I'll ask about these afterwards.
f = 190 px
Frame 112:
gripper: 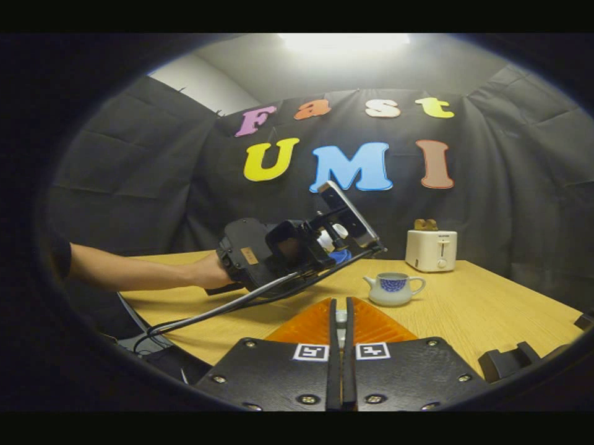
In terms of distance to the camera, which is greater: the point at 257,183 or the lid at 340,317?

point at 257,183

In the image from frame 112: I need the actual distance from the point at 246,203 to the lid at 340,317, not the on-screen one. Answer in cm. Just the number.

95.2

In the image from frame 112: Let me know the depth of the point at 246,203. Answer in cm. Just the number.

98.6

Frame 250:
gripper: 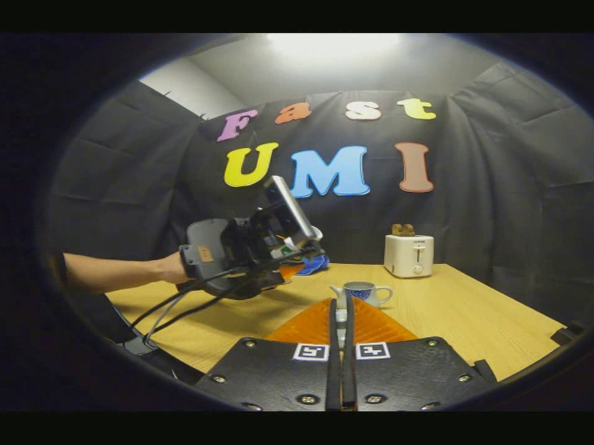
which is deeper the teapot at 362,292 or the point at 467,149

point at 467,149

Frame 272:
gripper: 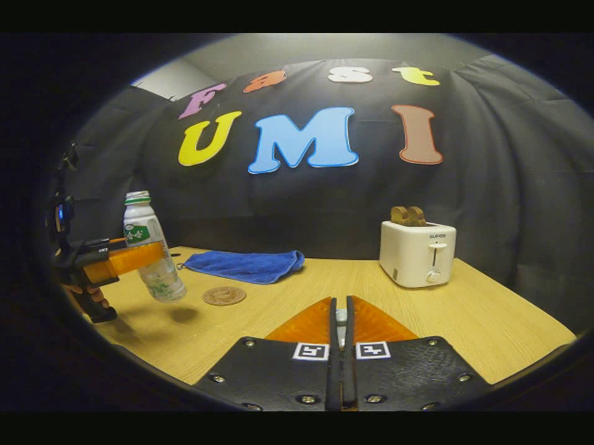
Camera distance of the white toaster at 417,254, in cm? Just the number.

31.1

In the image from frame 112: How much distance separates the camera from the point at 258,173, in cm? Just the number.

99.0

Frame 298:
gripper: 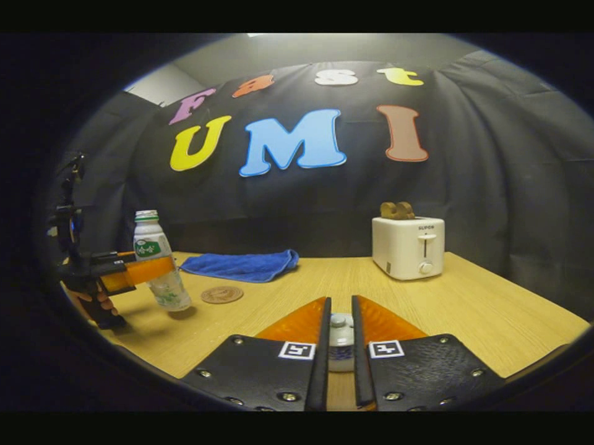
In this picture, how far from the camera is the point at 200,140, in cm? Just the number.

69.4

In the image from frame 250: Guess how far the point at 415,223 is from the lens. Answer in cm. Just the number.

69.6

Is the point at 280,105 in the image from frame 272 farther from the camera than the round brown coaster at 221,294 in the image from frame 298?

yes

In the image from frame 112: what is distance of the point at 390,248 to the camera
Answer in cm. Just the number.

71.8

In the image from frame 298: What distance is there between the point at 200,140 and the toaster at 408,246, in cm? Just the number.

93.8

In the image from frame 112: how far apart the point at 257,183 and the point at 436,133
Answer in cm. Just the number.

103.2

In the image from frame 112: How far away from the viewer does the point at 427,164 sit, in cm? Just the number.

67.2

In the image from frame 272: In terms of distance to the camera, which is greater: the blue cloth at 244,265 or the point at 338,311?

blue cloth at 244,265

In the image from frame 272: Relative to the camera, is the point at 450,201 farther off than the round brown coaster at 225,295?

yes

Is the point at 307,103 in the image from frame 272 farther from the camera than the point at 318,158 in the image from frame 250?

no

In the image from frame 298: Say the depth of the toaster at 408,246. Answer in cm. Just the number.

33.0

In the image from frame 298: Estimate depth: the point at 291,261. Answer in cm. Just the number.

49.2

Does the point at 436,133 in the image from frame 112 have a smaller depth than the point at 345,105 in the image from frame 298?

no

